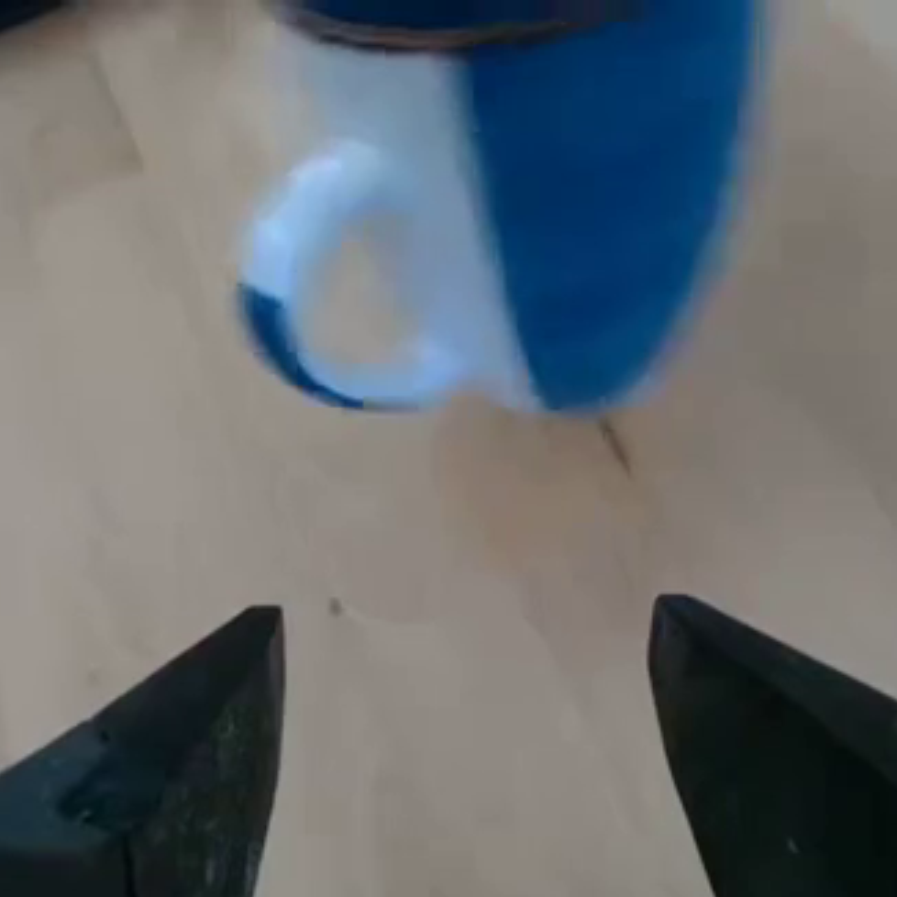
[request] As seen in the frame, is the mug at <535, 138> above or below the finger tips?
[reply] above
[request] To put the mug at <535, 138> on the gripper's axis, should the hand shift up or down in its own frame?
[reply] up
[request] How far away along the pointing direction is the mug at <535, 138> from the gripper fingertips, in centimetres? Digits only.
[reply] 6.3
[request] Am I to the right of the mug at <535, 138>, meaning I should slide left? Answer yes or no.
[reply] no
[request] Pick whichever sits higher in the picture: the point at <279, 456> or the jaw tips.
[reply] the point at <279, 456>
